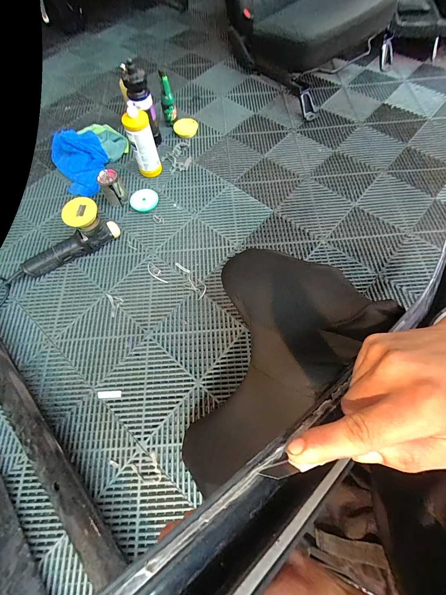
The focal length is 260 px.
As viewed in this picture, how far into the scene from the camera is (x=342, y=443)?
0.518ft

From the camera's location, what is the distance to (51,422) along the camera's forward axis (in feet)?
2.157

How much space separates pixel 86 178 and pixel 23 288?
0.459m

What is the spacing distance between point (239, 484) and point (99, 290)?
0.773 m

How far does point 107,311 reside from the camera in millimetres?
777

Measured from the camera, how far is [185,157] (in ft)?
3.330

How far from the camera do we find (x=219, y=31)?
126.2 centimetres

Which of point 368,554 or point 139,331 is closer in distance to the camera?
point 368,554

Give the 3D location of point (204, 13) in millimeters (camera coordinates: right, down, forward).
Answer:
(-102, -1536, 1417)

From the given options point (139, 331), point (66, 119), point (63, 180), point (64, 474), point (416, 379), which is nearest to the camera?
point (416, 379)

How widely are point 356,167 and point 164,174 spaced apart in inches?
27.75

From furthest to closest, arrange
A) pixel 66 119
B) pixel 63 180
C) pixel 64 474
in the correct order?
1. pixel 66 119
2. pixel 63 180
3. pixel 64 474

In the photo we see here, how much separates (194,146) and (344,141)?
578mm

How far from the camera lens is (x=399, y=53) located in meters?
1.096

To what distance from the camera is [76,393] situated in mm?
687

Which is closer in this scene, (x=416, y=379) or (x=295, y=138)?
(x=416, y=379)

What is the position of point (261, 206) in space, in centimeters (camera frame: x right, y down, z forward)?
(13.4, -32.1, 92.0)

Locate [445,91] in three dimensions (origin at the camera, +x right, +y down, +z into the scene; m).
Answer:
(0.937, -0.867, 1.099)

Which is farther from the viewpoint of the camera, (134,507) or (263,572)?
(134,507)

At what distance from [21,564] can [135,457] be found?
0.271 metres

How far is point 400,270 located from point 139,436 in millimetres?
871

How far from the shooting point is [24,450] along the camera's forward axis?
634mm

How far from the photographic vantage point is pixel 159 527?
0.566 metres
